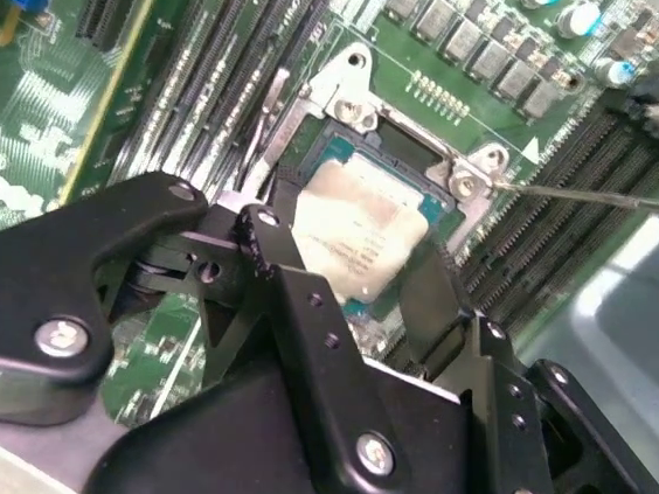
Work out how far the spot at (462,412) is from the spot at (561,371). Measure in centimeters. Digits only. 4.2
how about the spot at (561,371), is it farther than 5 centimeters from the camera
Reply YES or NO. YES
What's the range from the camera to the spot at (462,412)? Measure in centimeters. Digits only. 8.9
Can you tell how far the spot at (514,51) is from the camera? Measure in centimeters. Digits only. 14.3
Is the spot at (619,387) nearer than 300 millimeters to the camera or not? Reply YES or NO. YES
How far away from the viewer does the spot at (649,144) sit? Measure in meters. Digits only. 0.154
